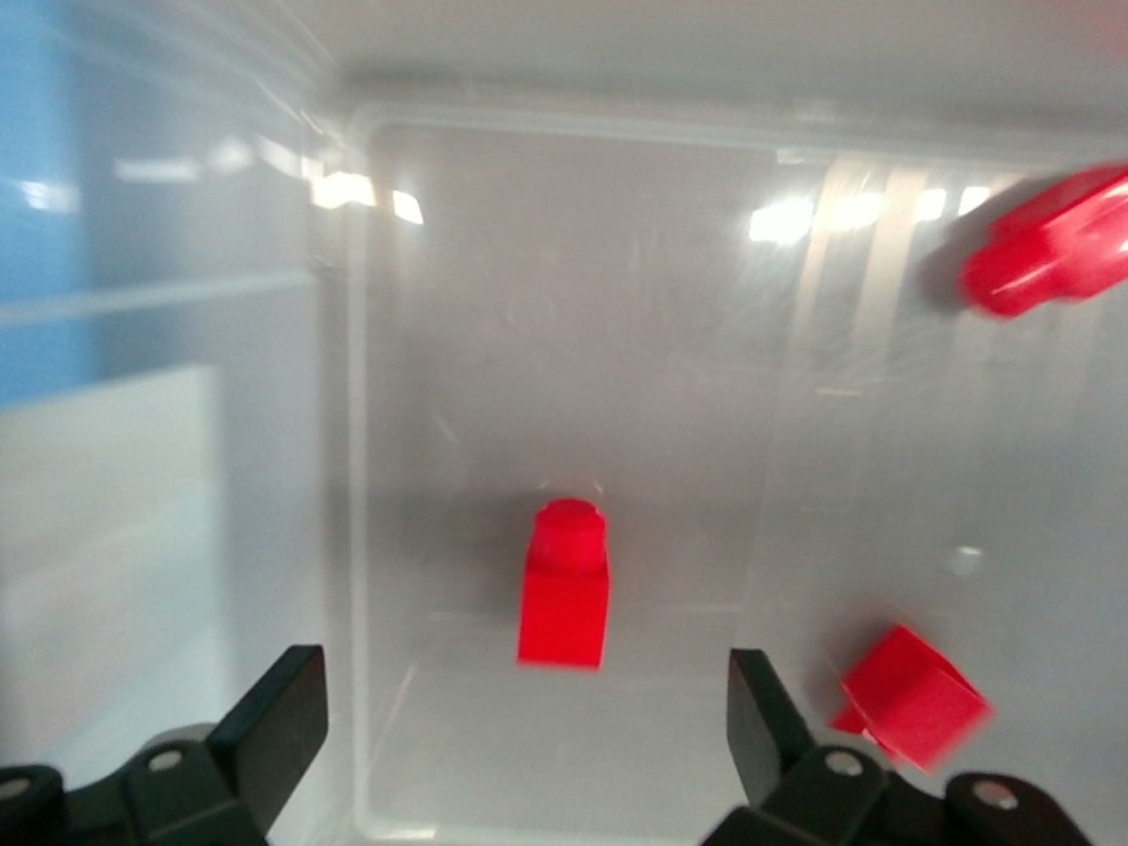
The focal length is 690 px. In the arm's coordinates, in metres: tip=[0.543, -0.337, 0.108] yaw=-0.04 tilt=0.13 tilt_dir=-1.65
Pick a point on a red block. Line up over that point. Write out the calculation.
Red block: at (566, 600)
Spot straight below the gripper: (541, 554)
Gap right in the image: about 0.009 m
Gap up in the image: about -0.015 m
Image right, in the arm's axes = (cos(yaw), sin(yaw)) = (cos(-0.04), sin(-0.04)) = (0.999, -0.040)
Image up, in the arm's axes = (-sin(yaw), cos(yaw)) = (0.040, 0.999)
Move = gap right * image right + gap up * image up = 0.009 * (0.999, -0.040) + (-0.015) * (0.040, 0.999) = (0.008, -0.015) m
Target = tip + move = (0.543, -0.337) + (0.008, -0.015) = (0.551, -0.352) m
Length of the move = sqrt(0.008^2 + (-0.015)^2) = 0.017 m
Lined up to begin with (within 0.02 m)? 0.017 < 0.02, so yes
